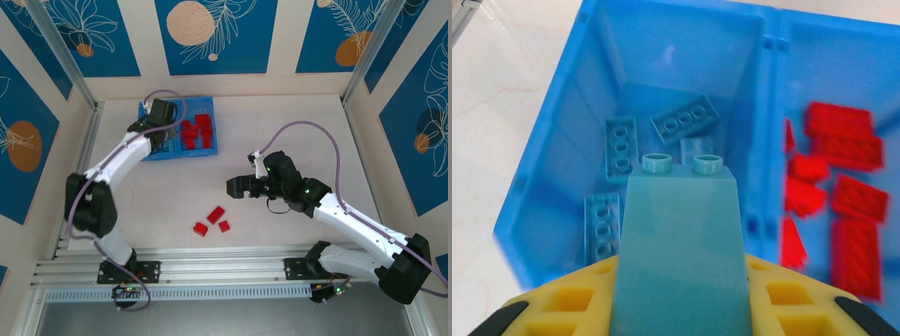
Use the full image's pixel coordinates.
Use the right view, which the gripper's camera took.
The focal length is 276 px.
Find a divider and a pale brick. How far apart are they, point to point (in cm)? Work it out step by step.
Divider: at (768, 104), depth ≈ 18.5 cm
Pale brick: at (679, 231), depth ≈ 7.3 cm
Gap in the image plane ≈ 8.5 cm
Depth gap = 18.5 - 7.3 = 11.2 cm
Straight-line distance = sqrt(gap in the image plane^2 + depth gap^2) = sqrt(8.5^2 + 11.2^2) = 14.1 cm
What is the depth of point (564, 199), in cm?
21.5
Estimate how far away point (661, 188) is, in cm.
8.0
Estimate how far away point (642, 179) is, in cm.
8.1
